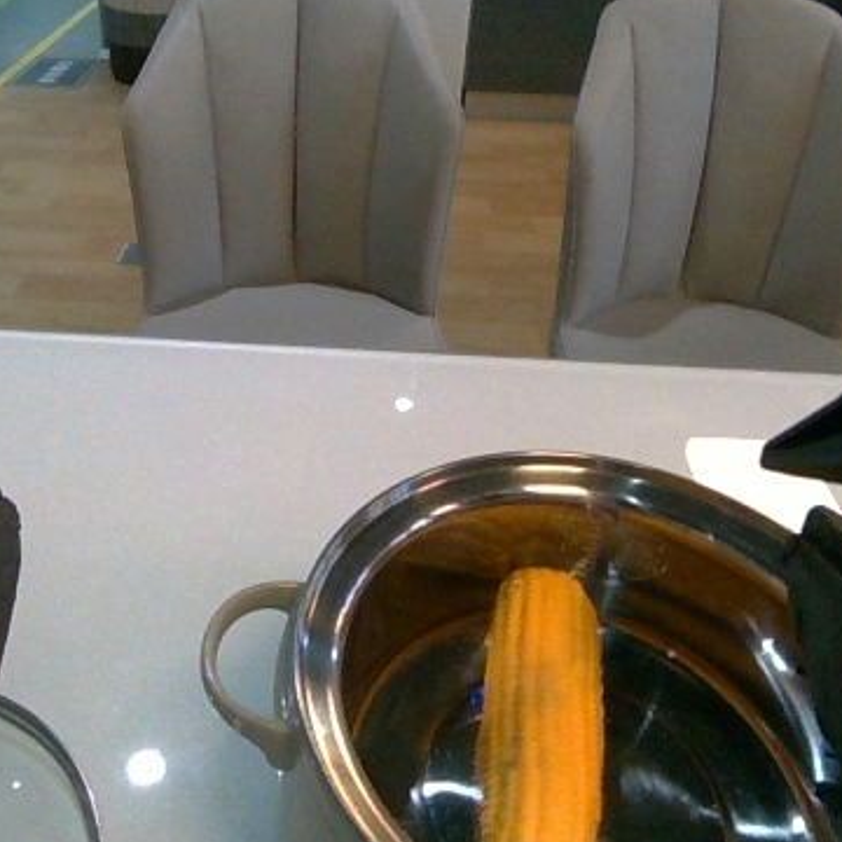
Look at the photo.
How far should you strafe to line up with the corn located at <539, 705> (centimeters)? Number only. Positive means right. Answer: 7.4
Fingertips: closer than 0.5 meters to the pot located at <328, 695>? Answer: Yes
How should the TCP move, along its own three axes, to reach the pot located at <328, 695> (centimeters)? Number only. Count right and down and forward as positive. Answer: (-0.3, 21.9, 15.3)
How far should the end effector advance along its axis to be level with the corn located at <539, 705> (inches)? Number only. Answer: 5.8
